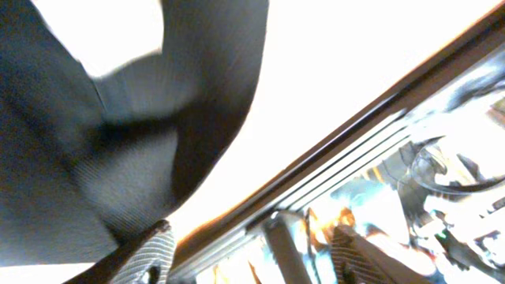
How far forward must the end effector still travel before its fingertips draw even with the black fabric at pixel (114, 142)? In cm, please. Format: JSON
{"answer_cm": 6.1}
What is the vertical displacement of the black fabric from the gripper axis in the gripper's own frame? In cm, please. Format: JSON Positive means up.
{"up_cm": 0.8}
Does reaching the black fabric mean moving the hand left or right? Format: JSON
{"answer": "left"}
